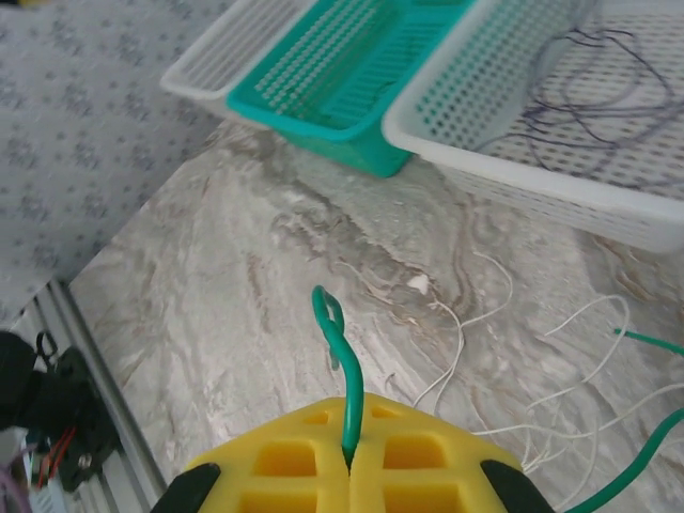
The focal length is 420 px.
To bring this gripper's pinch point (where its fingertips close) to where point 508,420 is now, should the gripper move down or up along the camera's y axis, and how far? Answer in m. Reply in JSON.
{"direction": "down", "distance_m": 0.080}

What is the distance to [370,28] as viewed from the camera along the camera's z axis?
2.012 feet

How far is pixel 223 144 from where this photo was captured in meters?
0.689

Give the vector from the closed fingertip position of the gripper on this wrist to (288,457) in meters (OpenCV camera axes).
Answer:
(-0.011, 0.000, -0.021)

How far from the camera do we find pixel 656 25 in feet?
1.341

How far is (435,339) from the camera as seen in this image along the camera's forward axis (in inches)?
13.69

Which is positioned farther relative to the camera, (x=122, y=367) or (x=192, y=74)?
(x=192, y=74)

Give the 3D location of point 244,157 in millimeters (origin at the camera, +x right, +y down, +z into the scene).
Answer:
(-152, -153, 640)

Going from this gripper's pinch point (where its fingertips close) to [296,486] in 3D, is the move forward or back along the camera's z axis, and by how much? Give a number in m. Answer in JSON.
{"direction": "back", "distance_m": 0.034}

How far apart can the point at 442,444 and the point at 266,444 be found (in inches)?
1.17

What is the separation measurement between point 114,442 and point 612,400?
47.0cm

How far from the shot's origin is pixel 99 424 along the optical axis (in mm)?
462

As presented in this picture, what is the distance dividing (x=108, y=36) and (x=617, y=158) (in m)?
0.712

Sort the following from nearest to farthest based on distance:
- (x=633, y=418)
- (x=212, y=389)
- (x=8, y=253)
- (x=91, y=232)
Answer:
(x=633, y=418), (x=212, y=389), (x=8, y=253), (x=91, y=232)

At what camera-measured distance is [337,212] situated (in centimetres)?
48.3

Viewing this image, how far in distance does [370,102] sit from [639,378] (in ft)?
1.445

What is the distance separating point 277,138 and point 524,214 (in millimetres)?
389

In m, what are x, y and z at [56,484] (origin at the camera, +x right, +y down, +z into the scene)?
(-0.317, 0.251, 0.456)

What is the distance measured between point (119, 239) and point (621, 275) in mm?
685

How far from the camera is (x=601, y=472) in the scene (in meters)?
0.254

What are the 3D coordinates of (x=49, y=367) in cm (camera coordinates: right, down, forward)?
(-39.4, 14.8, 55.5)

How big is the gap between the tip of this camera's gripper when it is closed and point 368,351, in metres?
0.282

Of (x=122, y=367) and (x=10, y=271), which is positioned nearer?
(x=122, y=367)

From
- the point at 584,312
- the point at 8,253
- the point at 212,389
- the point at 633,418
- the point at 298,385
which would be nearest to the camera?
the point at 633,418

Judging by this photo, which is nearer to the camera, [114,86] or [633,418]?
[633,418]

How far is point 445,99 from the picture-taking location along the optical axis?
1.270 feet

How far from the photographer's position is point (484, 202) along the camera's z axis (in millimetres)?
398
